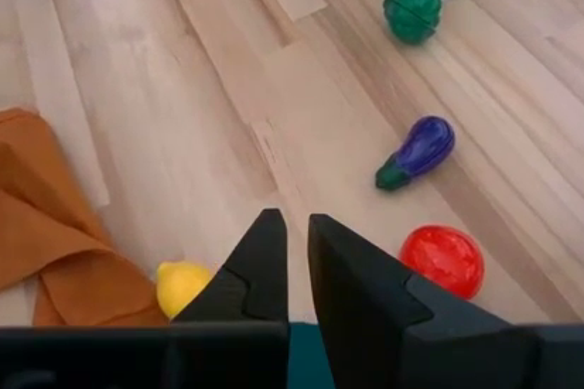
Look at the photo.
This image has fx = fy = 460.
**Question:** After a 90-degree counterclockwise rotation of the image, is the yellow lemon positioned above or below the red tomato at 439,253?
**Answer:** Below.

**Question:** Sweeping your eyes left to right across the picture, which one do you see second, the red tomato at 439,253 or the yellow lemon?
**Answer:** The red tomato.

